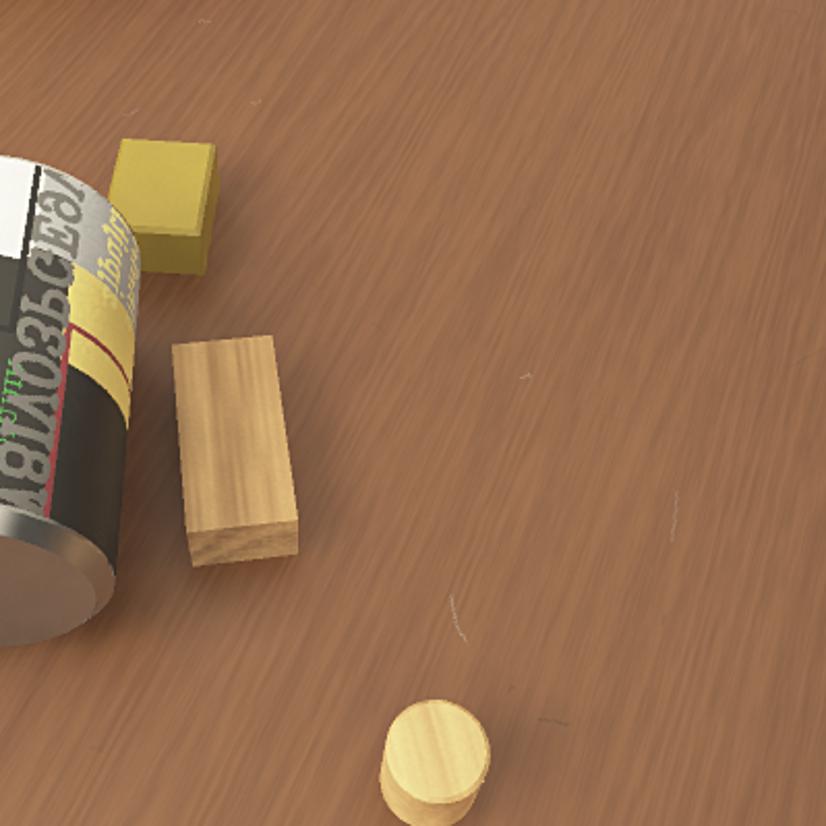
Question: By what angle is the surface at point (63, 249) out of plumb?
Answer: 51°.

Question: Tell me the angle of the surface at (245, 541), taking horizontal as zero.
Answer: 90°.

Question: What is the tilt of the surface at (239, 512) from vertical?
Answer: 90°.

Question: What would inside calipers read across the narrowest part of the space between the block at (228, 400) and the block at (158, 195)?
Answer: 4.2 cm.

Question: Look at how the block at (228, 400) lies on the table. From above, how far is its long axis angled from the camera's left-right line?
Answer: 80°.

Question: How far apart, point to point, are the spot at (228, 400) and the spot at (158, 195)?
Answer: 8.2 cm.

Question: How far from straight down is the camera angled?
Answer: 35°.

